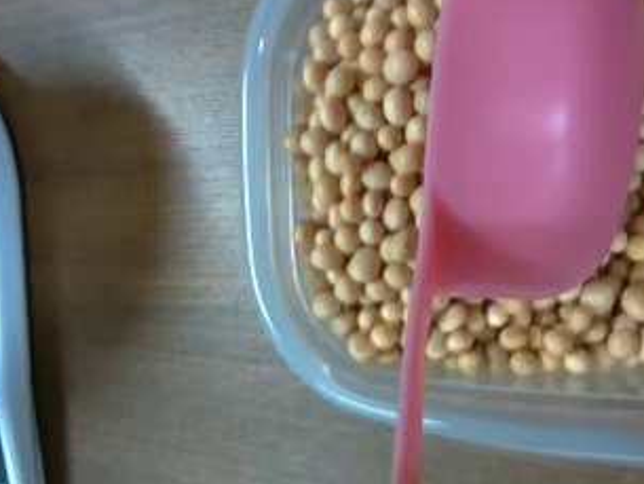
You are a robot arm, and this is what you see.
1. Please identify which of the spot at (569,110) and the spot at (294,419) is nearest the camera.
spot at (569,110)
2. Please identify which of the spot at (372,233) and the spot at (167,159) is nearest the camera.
spot at (372,233)
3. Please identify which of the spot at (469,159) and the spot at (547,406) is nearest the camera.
spot at (469,159)
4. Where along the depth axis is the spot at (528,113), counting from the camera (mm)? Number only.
104
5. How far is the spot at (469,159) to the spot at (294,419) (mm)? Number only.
165
